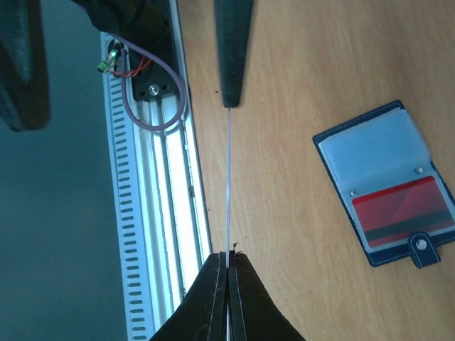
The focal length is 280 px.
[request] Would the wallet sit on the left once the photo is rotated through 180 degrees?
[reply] yes
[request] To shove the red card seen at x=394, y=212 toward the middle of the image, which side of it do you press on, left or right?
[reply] right
